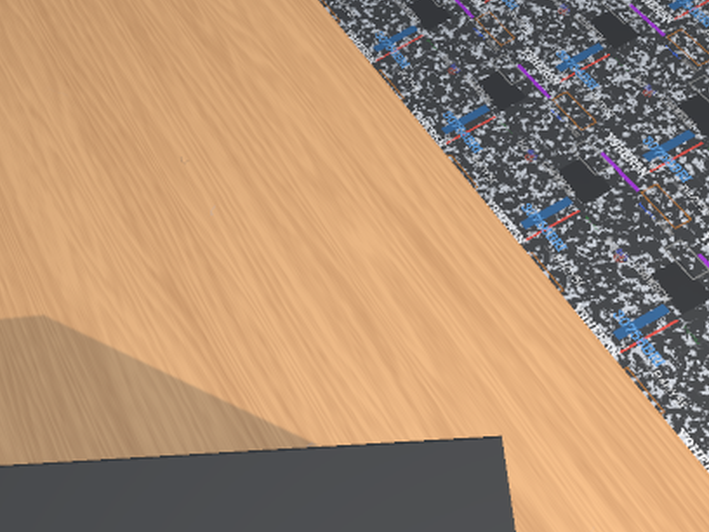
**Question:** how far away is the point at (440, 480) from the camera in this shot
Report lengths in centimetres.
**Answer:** 19.9

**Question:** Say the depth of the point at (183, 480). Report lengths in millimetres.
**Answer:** 203

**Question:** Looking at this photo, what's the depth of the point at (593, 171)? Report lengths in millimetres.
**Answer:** 1277

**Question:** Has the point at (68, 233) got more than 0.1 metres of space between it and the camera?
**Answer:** yep

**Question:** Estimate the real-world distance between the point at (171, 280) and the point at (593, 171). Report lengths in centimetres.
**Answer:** 103.4

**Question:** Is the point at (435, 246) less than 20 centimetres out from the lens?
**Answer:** nope

